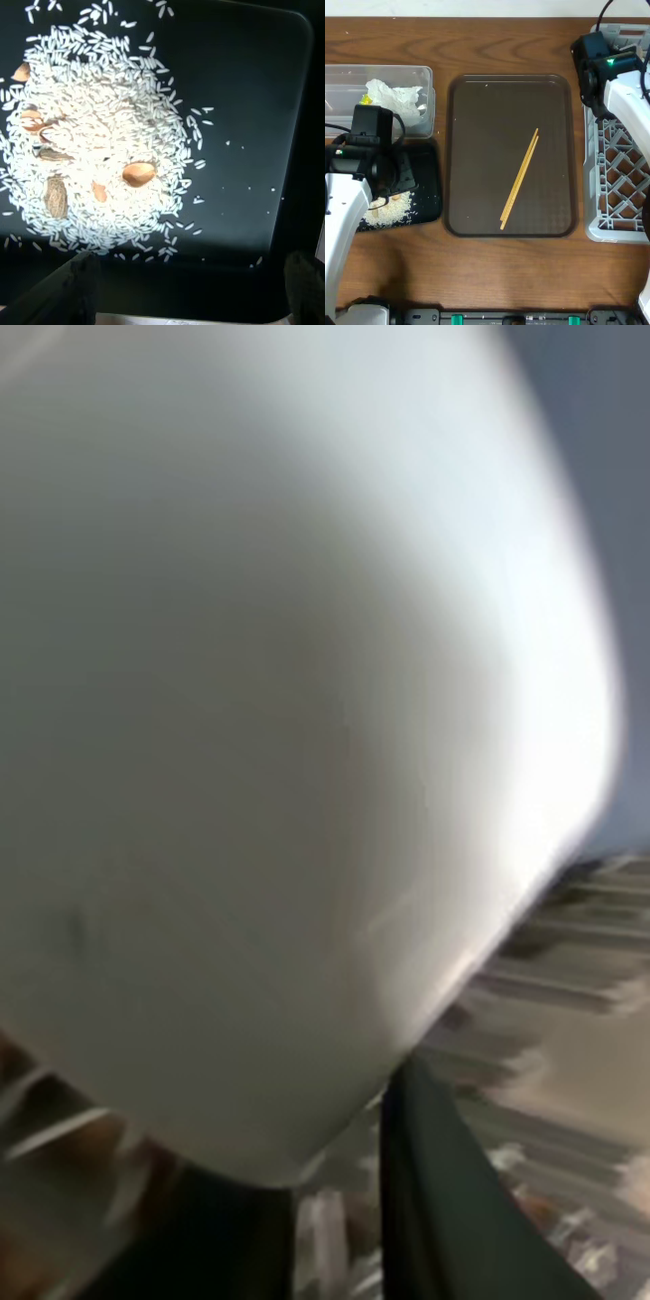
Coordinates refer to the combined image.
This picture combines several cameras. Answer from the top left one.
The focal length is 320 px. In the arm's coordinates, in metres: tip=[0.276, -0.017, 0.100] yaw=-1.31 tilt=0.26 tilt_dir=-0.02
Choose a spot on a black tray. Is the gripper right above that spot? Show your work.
Black tray: pixel (269, 92)
Where the gripper would land: (176, 173)
Error right in the image ≈ 0.056 m
Error up in the image ≈ 0.049 m
Image right, in the arm's axes = (cos(yaw), sin(yaw)) = (cos(-1.31), sin(-1.31)) = (0.258, -0.966)
Image up, in the arm's axes = (-sin(yaw), cos(yaw)) = (0.966, 0.258)
Move = error right × image right + error up × image up = 0.056 × (0.258, -0.966) + 0.049 × (0.966, 0.258) = (0.062, -0.041) m
New position = tip + move = (0.276, -0.017) + (0.062, -0.041) = (0.338, -0.058) m
Length of the move = √(0.062² + (-0.041)²) = 0.074 m
Lined up (within 0.02 m)? 0.074 ≥ 0.02, so no
